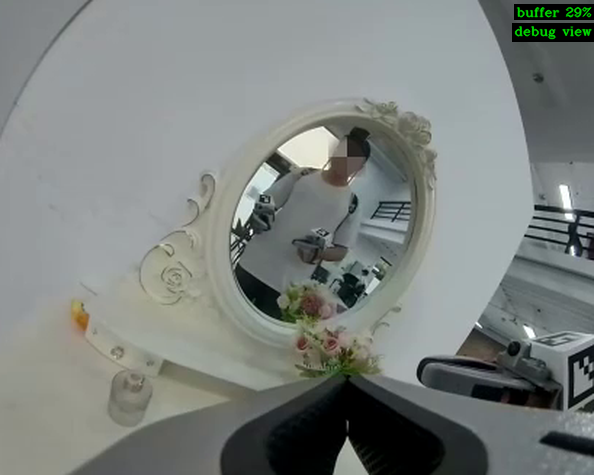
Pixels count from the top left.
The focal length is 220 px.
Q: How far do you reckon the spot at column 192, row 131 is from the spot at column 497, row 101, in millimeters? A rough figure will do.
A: approx. 990 mm
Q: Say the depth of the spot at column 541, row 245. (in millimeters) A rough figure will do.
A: approx. 2125 mm
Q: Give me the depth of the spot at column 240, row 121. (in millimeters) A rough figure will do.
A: approx. 454 mm
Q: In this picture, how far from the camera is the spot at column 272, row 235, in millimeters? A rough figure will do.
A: approx. 502 mm
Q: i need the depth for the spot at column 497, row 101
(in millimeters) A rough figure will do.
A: approx. 557 mm
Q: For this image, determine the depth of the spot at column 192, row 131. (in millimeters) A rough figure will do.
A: approx. 442 mm
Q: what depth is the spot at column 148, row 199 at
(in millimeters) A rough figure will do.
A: approx. 442 mm
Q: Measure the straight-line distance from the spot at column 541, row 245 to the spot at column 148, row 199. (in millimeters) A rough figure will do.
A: approx. 4331 mm
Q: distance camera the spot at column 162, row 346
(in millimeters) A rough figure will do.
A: approx. 364 mm
